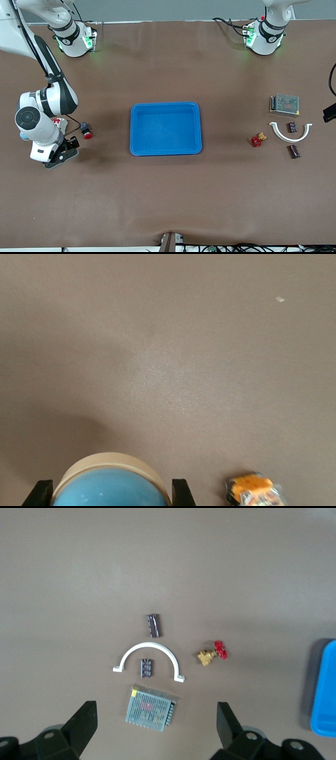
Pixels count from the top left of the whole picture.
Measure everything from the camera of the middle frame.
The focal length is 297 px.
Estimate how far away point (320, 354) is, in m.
0.239
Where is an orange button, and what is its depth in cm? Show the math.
Pixel: (254, 499)
Edges: (229, 504), (281, 494)
Span in pixels = sqrt((281 - 229)^2 + (504 - 494)^2) = 53 px
True span: about 3.9 cm
Distance = focal length * true span / span in pixels = 297 * 3.9 / 53 = 21.9 cm
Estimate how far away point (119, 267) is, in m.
0.214
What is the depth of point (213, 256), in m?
0.221
